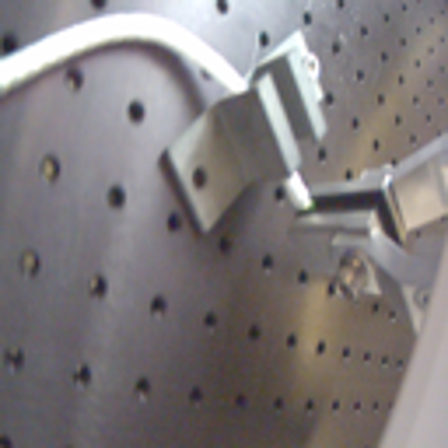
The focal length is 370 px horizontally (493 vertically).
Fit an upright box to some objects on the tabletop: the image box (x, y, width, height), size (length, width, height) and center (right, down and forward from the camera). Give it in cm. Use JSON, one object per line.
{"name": "metal bracket", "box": [164, 35, 162, 196], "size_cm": [8.4, 3.0, 2.9], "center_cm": [1.8, -3.3, 14.7]}

